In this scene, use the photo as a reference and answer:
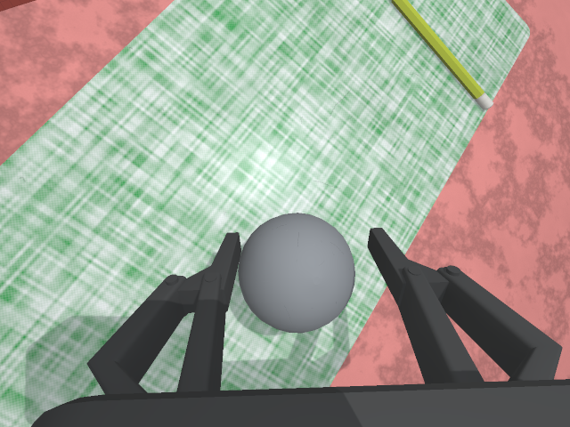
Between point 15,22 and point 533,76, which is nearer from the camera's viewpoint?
point 15,22

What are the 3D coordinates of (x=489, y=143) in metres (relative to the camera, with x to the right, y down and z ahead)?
(0.192, -0.066, 0.232)

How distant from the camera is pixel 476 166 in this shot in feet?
0.744

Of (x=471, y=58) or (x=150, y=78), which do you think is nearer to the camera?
(x=150, y=78)

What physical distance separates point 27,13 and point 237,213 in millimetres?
175

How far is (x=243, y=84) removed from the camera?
7.07 inches

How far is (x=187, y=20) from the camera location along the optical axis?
173 millimetres

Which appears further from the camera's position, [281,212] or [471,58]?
[471,58]

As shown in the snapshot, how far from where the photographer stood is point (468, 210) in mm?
221

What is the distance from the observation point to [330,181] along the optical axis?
7.50 inches

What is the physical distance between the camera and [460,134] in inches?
8.84

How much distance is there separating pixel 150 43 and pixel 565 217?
402mm

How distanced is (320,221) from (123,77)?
15.7cm

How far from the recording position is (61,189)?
0.148 metres

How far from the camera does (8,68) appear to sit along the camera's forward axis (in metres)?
0.146

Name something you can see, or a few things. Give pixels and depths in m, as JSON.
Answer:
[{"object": "pencil", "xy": [443, 52], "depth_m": 0.218}, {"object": "ball", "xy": [297, 272], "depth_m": 0.112}]

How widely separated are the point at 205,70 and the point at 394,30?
0.548ft

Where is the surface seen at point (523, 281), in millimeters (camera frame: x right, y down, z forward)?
(222, 64, 231)
